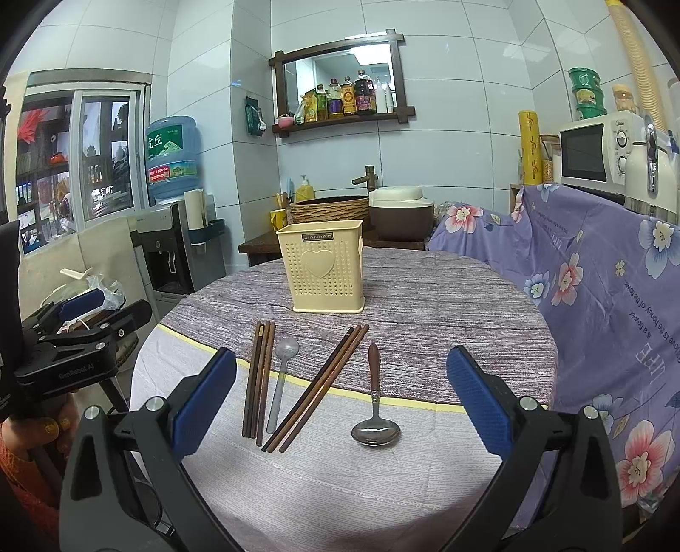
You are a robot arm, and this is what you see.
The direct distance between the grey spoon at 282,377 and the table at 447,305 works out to 12.3 inches.
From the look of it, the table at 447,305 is 17.6 inches from the camera.
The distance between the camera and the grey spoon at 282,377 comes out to 12.3 inches.
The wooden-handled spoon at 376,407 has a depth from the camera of 10.1 inches.
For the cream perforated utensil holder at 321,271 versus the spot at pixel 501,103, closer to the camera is the cream perforated utensil holder at 321,271.
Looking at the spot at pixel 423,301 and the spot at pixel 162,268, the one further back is the spot at pixel 162,268.
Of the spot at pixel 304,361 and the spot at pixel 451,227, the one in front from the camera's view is the spot at pixel 304,361.
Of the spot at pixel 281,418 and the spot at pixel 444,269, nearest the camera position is the spot at pixel 281,418.
